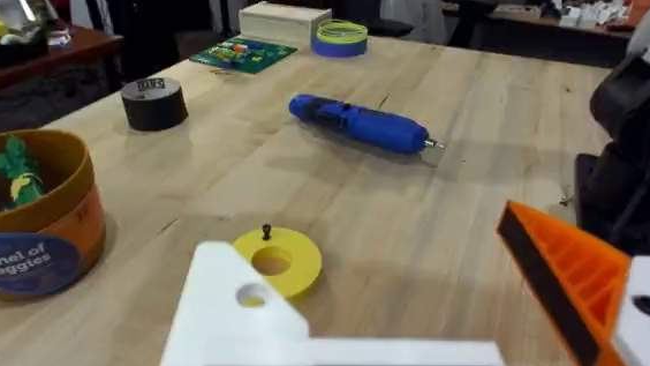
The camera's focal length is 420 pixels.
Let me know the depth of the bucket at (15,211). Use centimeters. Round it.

approximately 29 centimeters

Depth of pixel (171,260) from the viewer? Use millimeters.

approximately 392 millimeters

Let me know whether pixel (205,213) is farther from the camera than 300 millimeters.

yes

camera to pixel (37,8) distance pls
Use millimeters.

approximately 1355 millimeters

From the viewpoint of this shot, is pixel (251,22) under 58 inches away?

yes

